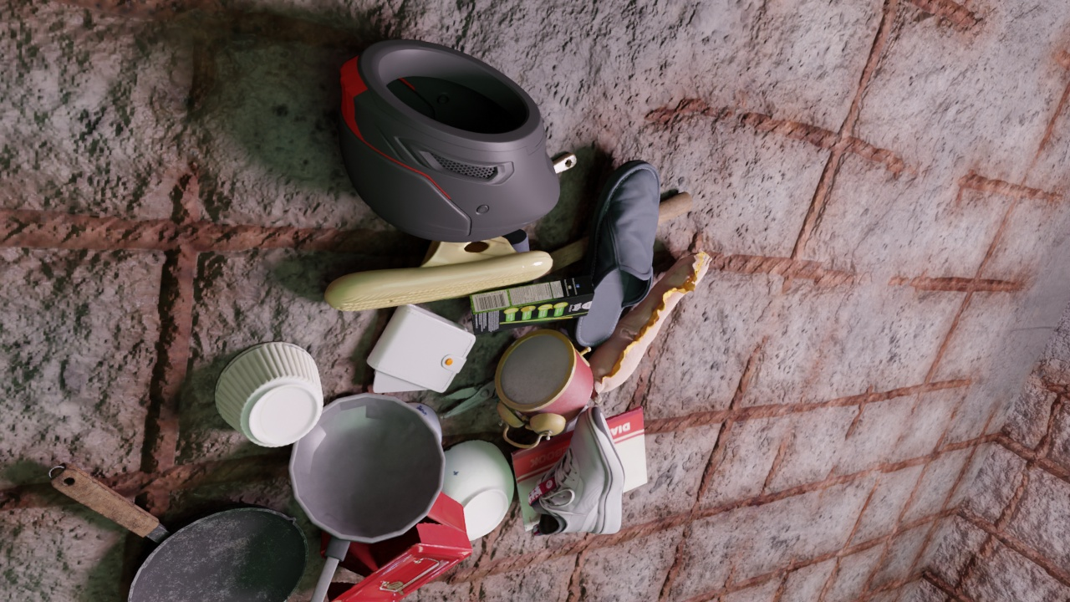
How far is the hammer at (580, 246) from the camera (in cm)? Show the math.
Opposite edges: (553, 262), (693, 197)
Real size across the view ~ 20.9 cm
Apparent size = sqrt((693 - 553)**2 + (262 - 197)**2) = 154 px
Focal length ~ 770 px
Distance from the camera = focal length * real size / apparent size = 770 * 20.9 / 154 = 104.5 cm
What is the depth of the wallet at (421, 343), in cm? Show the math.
Opposite edges: (372, 349), (471, 348)
Real size across the view ~ 12.3 cm
Apparent size = sqrt((471 - 372)**2 + (349 - 348)**2) = 99 px
Distance from the camera = focal length * real size / apparent size = 770 * 12.3 / 99 = 95.7 cm
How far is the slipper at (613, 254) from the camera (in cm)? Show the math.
Opposite edges: (635, 159), (607, 340)
Real size across the view ~ 23.9 cm
Apparent size = sqrt((635 - 607)**2 + (340 - 159)**2) = 183 px
Distance from the camera = focal length * real size / apparent size = 770 * 23.9 / 183 = 100.6 cm
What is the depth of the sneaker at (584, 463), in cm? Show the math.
Opposite edges: (593, 406), (593, 534)
Real size across the view ~ 17.7 cm
Apparent size = 534 - 406 = 128 px
Distance from the camera = focal length * real size / apparent size = 770 * 17.7 / 128 = 106.5 cm
